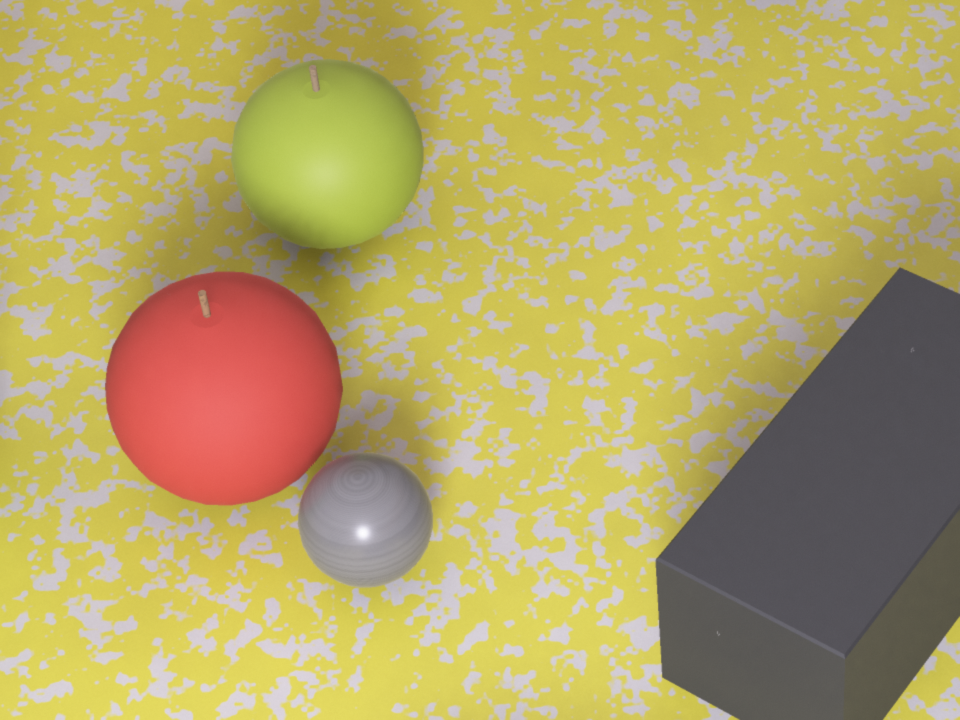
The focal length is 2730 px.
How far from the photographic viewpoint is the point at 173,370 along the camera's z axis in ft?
2.798

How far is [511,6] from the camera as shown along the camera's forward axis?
41.43 inches

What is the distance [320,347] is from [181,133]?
0.180 metres

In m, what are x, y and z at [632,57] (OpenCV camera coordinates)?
(0.057, -0.114, 1.028)

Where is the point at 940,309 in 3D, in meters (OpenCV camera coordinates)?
(0.143, -0.016, 0.849)

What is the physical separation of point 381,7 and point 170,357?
252 mm

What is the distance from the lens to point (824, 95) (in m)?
1.005

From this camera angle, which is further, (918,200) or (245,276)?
(918,200)

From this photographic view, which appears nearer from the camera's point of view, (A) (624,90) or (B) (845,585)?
(B) (845,585)

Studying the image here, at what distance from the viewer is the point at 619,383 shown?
0.921m

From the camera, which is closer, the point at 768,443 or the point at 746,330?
the point at 768,443

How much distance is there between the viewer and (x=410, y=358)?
36.87 inches

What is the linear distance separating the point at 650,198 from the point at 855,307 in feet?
0.293

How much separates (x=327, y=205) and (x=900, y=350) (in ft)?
0.692

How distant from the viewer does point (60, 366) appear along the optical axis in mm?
948

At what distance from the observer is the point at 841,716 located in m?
0.789

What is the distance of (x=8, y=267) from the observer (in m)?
0.982
